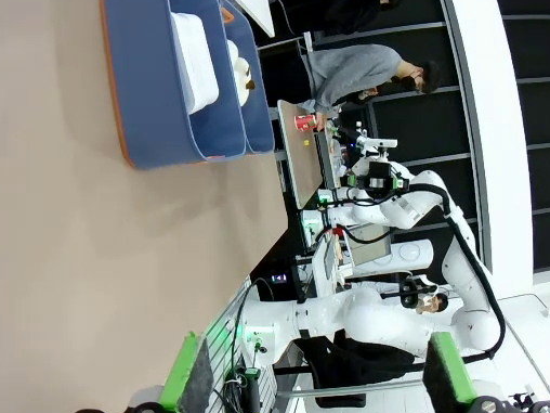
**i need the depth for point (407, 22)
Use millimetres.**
3904 millimetres

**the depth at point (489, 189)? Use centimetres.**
375.9 centimetres

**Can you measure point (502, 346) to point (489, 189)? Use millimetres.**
1669 millimetres

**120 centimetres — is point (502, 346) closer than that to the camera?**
no

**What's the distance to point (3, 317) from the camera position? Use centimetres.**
23.8 centimetres

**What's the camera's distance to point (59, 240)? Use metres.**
0.317 metres

